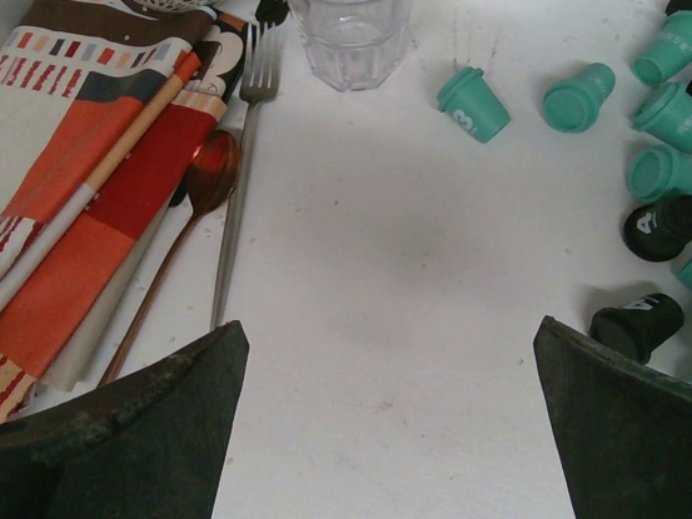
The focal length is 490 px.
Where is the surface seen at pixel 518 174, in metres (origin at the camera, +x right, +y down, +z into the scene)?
(0.114, -0.056, 0.320)

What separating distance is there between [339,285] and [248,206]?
0.266 ft

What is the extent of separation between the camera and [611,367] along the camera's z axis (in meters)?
0.10

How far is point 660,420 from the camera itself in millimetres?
78

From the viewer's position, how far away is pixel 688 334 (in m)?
0.28

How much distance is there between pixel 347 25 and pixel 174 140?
0.426ft

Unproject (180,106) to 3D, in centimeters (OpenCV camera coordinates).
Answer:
(-10.9, -10.0, 32.4)

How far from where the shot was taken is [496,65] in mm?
345

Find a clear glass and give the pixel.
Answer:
(352, 18)

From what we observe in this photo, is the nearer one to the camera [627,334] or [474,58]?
[627,334]

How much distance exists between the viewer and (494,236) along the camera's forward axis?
309 millimetres

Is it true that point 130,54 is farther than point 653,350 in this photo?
Yes

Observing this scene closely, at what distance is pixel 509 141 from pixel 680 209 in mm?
110

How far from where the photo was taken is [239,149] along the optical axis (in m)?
0.33

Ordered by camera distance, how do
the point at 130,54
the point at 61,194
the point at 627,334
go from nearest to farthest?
the point at 627,334
the point at 61,194
the point at 130,54

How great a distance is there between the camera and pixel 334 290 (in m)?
0.30

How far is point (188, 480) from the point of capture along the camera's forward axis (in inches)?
4.05

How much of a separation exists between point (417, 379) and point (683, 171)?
0.657ft
